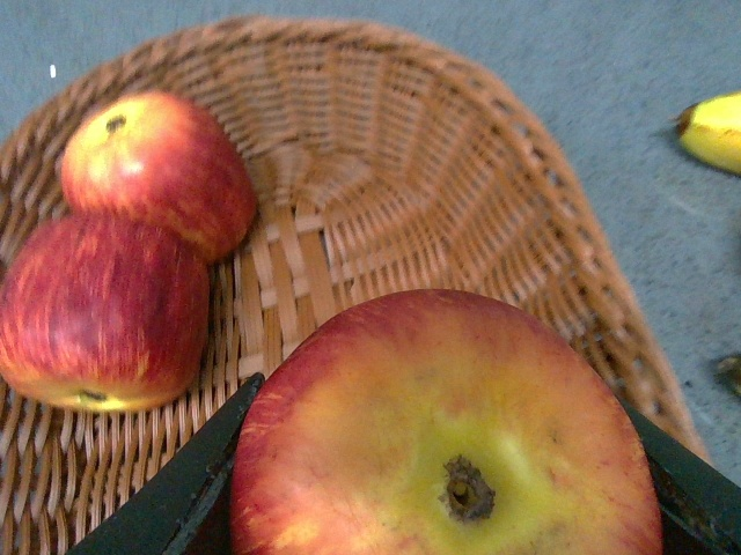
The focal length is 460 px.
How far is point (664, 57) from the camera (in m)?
0.301
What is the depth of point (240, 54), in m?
0.224
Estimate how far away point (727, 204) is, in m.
0.242
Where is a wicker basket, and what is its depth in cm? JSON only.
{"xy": [405, 174], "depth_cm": 23.5}
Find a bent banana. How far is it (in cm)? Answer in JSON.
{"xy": [709, 127], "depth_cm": 23.7}
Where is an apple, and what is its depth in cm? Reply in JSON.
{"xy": [433, 424], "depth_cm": 6.5}
